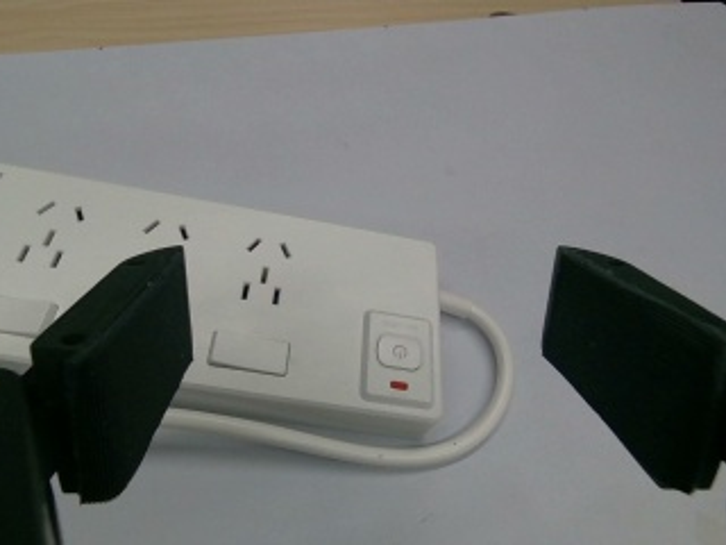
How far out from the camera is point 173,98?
0.929 feet

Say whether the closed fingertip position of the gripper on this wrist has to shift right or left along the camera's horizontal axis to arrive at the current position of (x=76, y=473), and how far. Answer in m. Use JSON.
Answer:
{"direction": "left", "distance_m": 0.045}

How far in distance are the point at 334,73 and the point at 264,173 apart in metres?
0.105

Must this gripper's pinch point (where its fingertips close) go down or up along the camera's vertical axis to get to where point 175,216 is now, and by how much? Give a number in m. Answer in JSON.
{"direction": "up", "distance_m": 0.032}

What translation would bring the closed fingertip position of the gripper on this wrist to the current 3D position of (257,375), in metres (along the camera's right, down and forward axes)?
(-0.043, 0.031, 0.068)

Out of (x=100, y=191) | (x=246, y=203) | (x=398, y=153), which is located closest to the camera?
(x=100, y=191)

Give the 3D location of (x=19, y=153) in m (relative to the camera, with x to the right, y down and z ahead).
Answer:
(-0.175, -0.061, 0.239)

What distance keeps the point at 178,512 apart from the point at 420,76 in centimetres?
30.3

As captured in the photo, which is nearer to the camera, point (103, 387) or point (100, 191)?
point (103, 387)

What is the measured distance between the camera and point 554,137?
1.118 feet

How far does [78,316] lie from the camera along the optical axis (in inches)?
2.91

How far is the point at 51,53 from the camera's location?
281mm

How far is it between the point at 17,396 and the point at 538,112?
0.360 meters

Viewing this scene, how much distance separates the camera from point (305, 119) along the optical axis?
29.8 cm

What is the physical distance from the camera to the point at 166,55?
0.990ft

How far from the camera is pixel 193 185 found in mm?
252

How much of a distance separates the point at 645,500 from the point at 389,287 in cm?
14.3

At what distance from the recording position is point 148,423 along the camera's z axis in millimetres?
82

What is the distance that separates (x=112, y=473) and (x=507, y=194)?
271 mm

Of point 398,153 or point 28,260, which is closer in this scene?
point 28,260

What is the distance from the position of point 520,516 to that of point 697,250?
0.209 meters

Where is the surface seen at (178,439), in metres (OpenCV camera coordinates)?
(-0.071, 0.064, 0.186)

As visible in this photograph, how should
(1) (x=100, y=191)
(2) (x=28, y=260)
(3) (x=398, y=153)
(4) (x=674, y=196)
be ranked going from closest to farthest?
(2) (x=28, y=260), (1) (x=100, y=191), (3) (x=398, y=153), (4) (x=674, y=196)

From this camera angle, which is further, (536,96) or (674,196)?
(536,96)

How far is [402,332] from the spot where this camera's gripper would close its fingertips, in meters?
0.092

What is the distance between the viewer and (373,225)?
0.265m

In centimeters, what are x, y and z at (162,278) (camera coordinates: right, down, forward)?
(-3.7, 0.1, 8.8)
